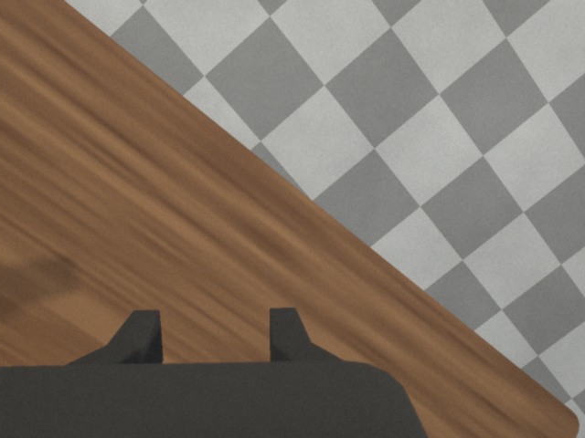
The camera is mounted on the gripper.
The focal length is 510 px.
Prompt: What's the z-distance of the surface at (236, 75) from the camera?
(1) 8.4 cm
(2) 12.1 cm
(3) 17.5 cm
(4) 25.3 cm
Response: 3

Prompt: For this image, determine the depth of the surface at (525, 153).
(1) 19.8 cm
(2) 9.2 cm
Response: 1

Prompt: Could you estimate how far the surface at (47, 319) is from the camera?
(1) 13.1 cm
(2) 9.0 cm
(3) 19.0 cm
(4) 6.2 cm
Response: 3

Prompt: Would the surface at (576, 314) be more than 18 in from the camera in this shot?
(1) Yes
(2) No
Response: 2

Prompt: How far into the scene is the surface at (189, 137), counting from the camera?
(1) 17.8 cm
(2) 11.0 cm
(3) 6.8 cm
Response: 1

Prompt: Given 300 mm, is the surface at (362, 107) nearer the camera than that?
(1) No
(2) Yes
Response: 2

